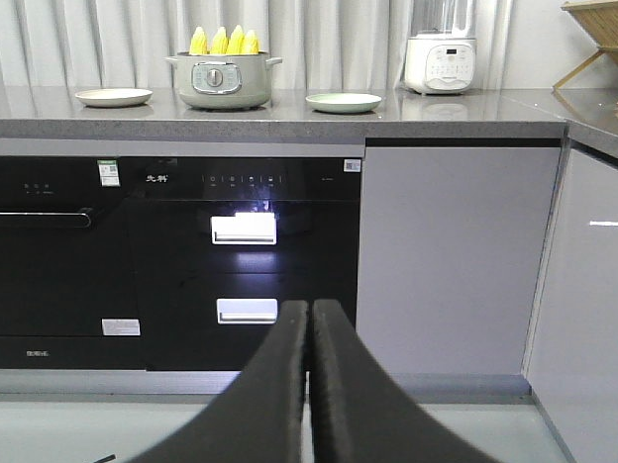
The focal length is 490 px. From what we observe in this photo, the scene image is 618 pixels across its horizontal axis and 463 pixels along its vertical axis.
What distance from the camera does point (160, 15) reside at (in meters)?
1.643

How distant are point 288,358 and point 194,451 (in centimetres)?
2.8

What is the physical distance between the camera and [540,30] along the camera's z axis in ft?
5.335

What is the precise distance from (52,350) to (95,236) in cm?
39.0

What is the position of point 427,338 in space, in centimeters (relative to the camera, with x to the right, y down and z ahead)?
(32.7, 29.8, 138.1)

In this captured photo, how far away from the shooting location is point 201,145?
1.166 m

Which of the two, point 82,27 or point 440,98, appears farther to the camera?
point 82,27

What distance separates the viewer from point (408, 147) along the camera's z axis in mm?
1155

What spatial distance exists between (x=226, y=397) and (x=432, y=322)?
1348 mm

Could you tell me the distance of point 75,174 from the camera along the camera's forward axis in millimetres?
1201

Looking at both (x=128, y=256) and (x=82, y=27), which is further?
(x=82, y=27)

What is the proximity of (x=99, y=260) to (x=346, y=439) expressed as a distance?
4.401 ft

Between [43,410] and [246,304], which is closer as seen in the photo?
[246,304]

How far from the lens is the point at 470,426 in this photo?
1.421 m

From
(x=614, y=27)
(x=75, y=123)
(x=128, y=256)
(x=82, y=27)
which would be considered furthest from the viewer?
(x=82, y=27)

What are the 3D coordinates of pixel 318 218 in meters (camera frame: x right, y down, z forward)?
(0.023, -0.033, 1.242)

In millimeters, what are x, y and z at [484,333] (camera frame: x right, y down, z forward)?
(477, 279, 1357)

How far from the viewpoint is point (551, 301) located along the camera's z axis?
4.042 feet

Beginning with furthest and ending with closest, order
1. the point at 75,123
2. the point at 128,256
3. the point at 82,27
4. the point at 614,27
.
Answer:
the point at 82,27
the point at 614,27
the point at 128,256
the point at 75,123

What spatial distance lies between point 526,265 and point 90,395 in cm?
127.6

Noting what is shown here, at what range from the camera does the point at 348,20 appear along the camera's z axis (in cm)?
163.8

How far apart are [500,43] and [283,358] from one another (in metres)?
1.790

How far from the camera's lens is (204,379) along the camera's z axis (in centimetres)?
146.3
